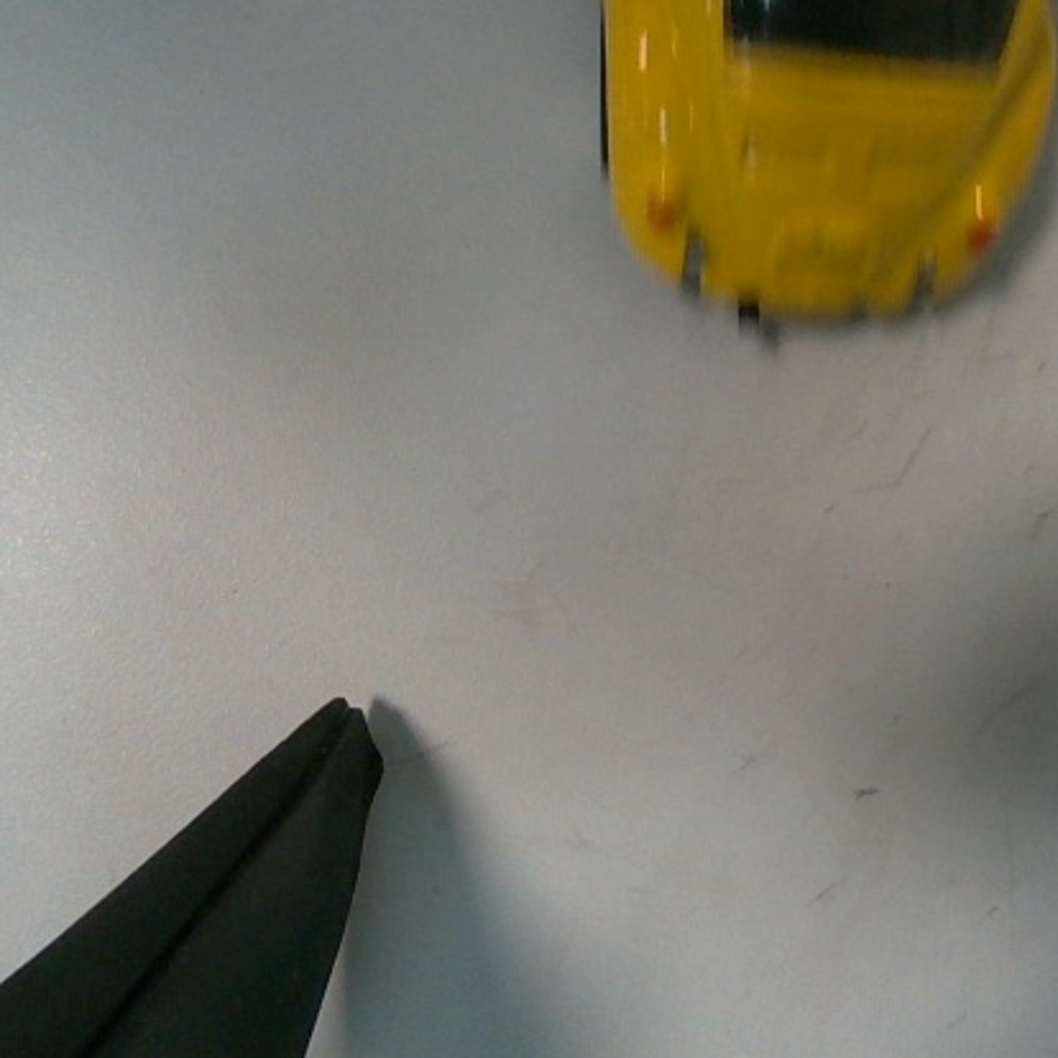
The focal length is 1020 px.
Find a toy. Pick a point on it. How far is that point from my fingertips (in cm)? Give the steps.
Where the fingertips would meet: pixel (730, 718), depth ≈ 10.0 cm
Toy: pixel (831, 85), depth ≈ 8.5 cm
Ahead = object depth − fingertip depth = 8.5 − 10.0 = -1.5 cm
Right of the fingertips ≈ 0.7 cm
Down from the fingertips ≈ -5.6 cm
Distance = √(ahead² + right² + down²) = √((-1.5)² + 0.7² + (-5.6)²) = 5.8 cm
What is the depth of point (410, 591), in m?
0.103
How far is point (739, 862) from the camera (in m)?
0.107
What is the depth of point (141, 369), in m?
0.102
